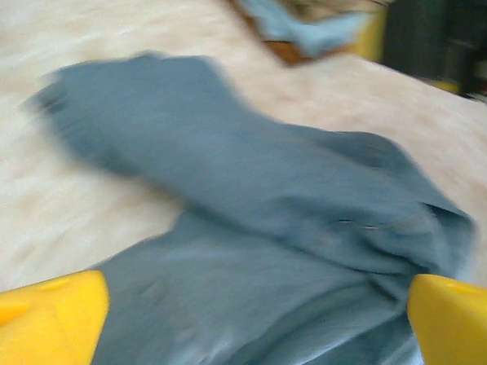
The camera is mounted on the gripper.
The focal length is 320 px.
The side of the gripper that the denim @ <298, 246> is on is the right.
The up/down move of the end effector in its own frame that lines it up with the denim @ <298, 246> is 11.6 cm down.
